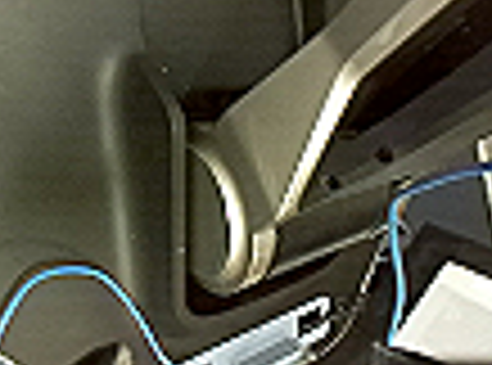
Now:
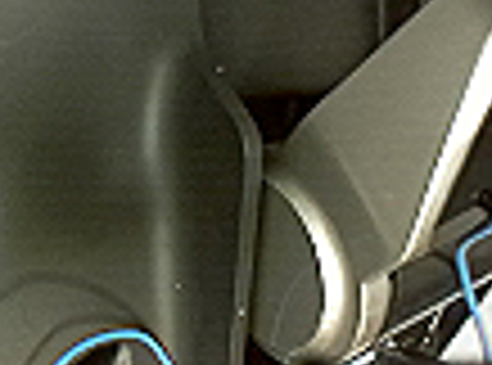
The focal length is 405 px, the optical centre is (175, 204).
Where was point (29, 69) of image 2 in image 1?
[14, 70]
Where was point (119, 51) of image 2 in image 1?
[80, 56]
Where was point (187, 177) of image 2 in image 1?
[134, 150]
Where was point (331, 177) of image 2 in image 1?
[236, 145]
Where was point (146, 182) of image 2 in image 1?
[104, 154]
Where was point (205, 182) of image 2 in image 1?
[147, 152]
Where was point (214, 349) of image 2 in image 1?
[162, 286]
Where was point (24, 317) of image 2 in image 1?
[13, 255]
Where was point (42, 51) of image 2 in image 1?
[24, 57]
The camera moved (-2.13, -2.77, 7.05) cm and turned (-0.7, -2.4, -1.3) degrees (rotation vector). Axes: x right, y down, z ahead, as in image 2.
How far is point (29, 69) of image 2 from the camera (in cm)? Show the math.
In image 1: (14, 70)
Lens distortion: small
Corrected for the turn = (14, 70) rotated by (0.7, 2.4, 1.3) degrees = (36, 63)
Shift in x = 36 - 29 = 7 px, too small to triangulate
Depth by eye ~ 17.3 cm
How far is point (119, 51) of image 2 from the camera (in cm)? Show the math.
In image 1: (80, 56)
Lens distortion: small
Corrected for the turn = (80, 56) rotated by (0.7, 2.4, 1.3) degrees = (101, 50)
Shift in x = 101 - 119 = -18 px
Pixels from centre = 101 - 175 = -74 px
Depth = (focal length * move right - pixels from centre * move ahead) / shift = (405 * (-2.13) - (-74) * 7.05) / (-18) = (-862.65 - (-521.7)) / (-18) = -340.95 / (-18) = 18.9 cm
